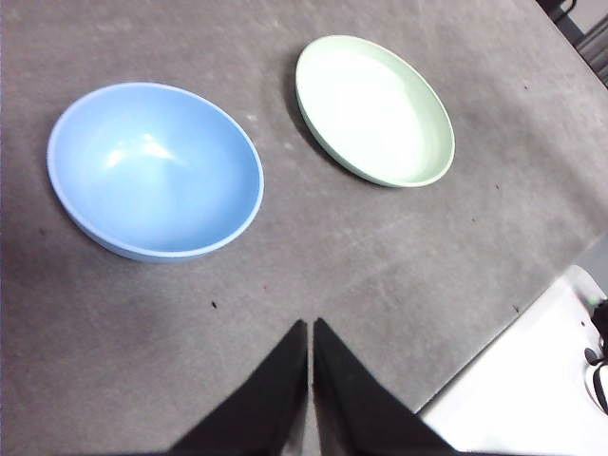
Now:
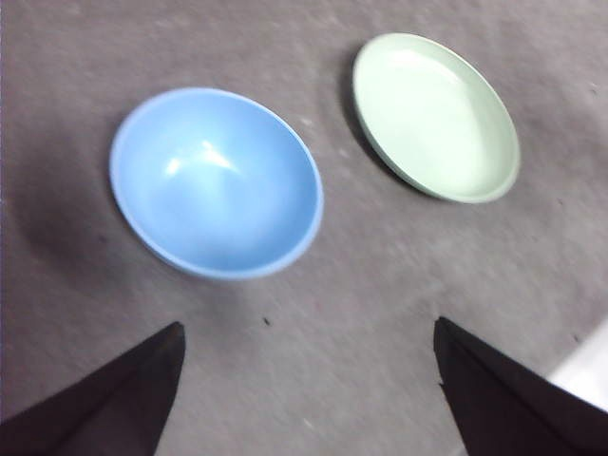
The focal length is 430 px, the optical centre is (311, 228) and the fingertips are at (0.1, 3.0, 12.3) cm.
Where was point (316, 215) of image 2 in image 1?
[259, 199]
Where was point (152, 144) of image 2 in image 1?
[90, 137]
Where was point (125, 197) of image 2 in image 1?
[63, 188]
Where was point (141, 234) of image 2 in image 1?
[80, 220]
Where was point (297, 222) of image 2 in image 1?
[240, 206]
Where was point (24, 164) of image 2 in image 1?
out of view
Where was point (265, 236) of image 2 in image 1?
[209, 221]
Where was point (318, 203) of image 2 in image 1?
[261, 189]
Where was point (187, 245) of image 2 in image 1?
[128, 230]
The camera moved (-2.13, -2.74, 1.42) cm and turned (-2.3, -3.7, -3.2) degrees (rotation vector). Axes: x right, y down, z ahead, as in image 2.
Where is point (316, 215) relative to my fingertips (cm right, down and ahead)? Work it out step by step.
Match in image 1: (259, 199)
Lens distortion: small
Corrected for the turn = (259, 199) rotated by (2.3, 3.7, 3.2) degrees = (289, 180)
Shift in y = 180 - 215 = -35 px
Pixels from centre = 180 - 228 = -48 px
Depth = (focal length · move down - pixels from centre · move ahead) / shift = (430 · (-2.74) - (-48) · 1.42) / (-35) = (-1178.2 - (-68.16)) / (-35) = -1110.04 / (-35) = 31.7 cm
Right of the camera = (x - centre x) · depth / focal length = (316 - 311) · 31.7 / 430 = 0.4 cm
Down from the camera = (y - centre y) · depth / focal length = (215 - 228) · 31.7 / 430 = -1.0 cm
From the fingertips = (right, down, depth) - fingertips = (0.4, -1.0, 31.7) - (0.1, 3.0, 12.3) = (0.3, -4.0, 19.4) cm
Between the fingers? no
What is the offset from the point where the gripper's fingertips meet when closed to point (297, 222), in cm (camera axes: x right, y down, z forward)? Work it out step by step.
Match in image 1: (240, 206)
Lens distortion: small
Corrected for the turn = (240, 206) rotated by (2.3, 3.7, 3.2) degrees = (270, 186)
Shift in y = 186 - 222 = -36 px
Pixels from centre = 186 - 228 = -42 px
Depth = (focal length · move down - pixels from centre · move ahead) / shift = (430 · (-2.74) - (-42) · 1.42) / (-36) = (-1178.2 - (-59.64)) / (-36) = -1118.56 / (-36) = 31.1 cm
Right of the camera = (x - centre x) · depth / focal length = (297 - 311) · 31.1 / 430 = -1.0 cm
Down from the camera = (y - centre y) · depth / focal length = (222 - 228) · 31.1 / 430 = -0.4 cm
From the fingertips = (right, down, depth) - fingertips = (-1.0, -0.4, 31.1) - (0.1, 3.0, 12.3) = (-1.1, -3.4, 18.8) cm
Between the fingers? no
